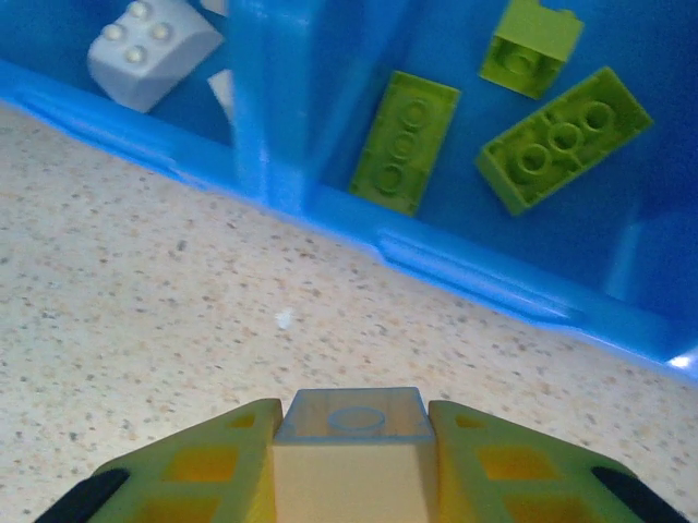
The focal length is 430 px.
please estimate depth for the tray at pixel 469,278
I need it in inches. About 5.9 in from the camera.
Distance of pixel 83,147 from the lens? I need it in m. Looks like 0.222 m.
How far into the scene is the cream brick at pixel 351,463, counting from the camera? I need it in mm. Maybe 81 mm.
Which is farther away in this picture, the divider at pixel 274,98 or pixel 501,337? Pixel 501,337 is further.
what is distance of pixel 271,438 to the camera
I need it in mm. 74 mm, roughly.
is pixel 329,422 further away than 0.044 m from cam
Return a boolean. true
